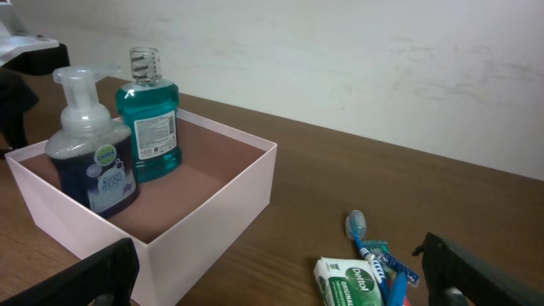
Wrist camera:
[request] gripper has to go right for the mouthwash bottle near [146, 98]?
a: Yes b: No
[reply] b
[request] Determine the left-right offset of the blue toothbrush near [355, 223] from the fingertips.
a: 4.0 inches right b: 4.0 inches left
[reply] a
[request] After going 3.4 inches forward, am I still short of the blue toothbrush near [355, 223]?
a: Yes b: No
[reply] a
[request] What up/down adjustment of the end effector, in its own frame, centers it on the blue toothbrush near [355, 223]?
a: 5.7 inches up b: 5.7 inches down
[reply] b
